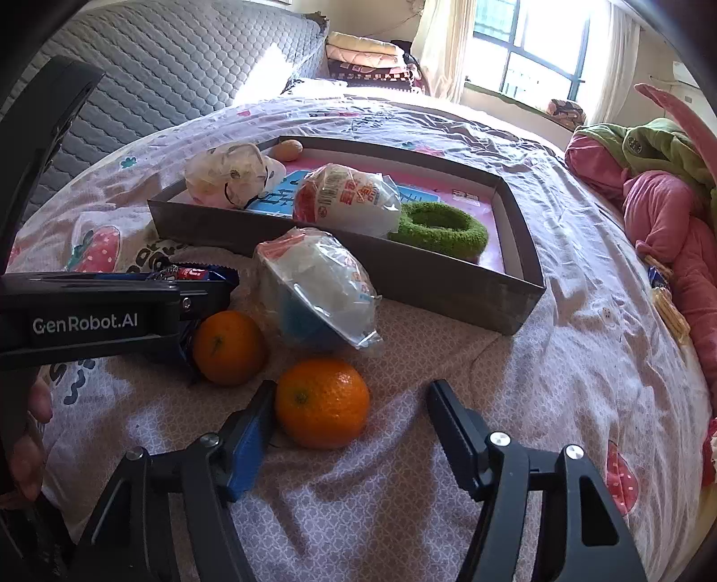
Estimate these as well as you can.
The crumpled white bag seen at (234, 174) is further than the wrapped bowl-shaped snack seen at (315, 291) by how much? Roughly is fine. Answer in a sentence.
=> The distance from the camera to the crumpled white bag seen at (234, 174) exceeds that to the wrapped bowl-shaped snack seen at (315, 291) by 80 mm.
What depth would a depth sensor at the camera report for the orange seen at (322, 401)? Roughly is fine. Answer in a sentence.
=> Along the camera's viewing axis, the orange seen at (322, 401) is 96 mm out.
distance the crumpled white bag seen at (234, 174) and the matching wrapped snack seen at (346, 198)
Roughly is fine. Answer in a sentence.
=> The matching wrapped snack seen at (346, 198) lies at a distance from the crumpled white bag seen at (234, 174) of about 105 mm.
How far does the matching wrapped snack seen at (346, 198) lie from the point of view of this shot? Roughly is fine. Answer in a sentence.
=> From where the picture was taken, the matching wrapped snack seen at (346, 198) is about 142 mm away.
